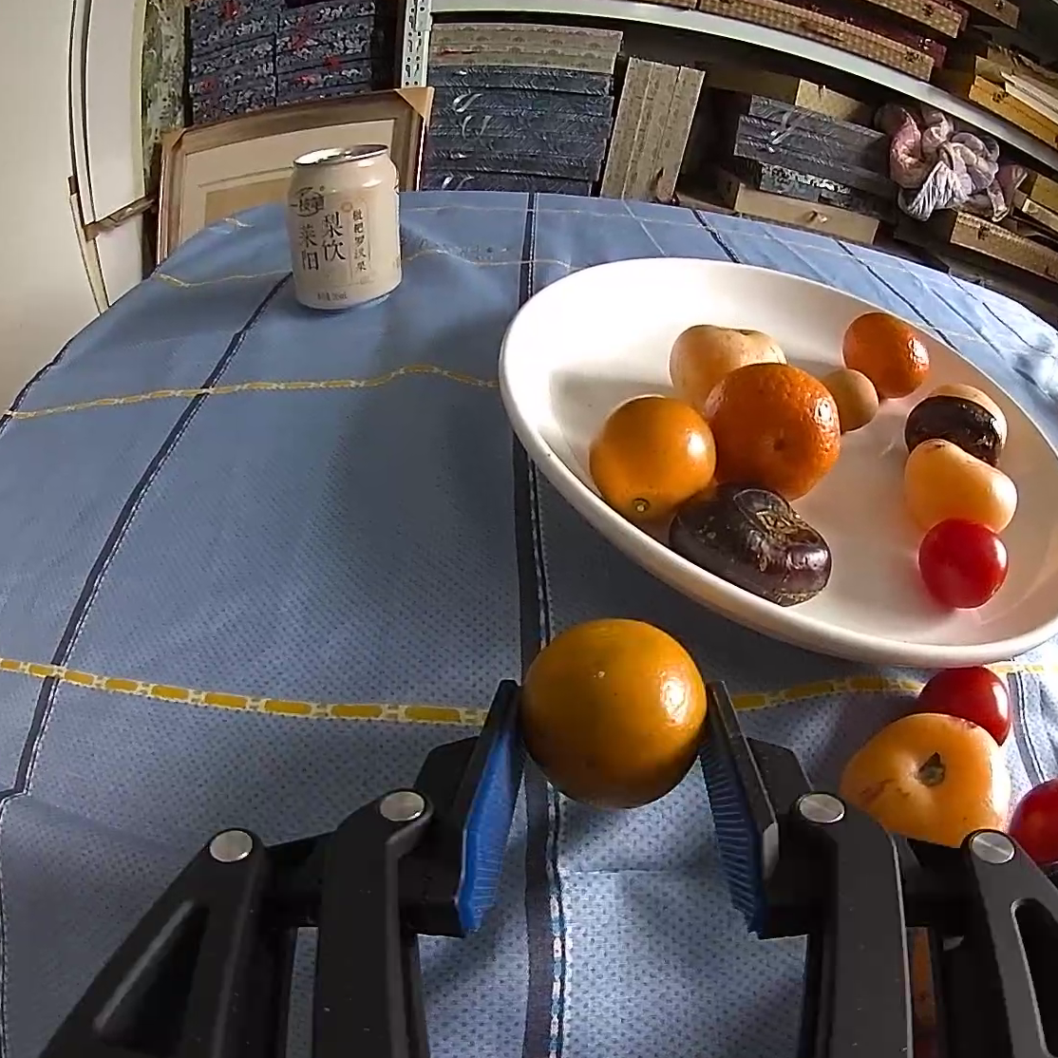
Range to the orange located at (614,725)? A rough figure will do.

About 10 cm

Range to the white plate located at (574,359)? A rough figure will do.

About 23 cm

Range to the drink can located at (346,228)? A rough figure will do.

About 25 cm

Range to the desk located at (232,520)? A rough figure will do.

About 18 cm

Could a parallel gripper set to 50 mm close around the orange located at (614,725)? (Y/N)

Y

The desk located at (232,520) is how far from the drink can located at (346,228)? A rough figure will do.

About 17 cm

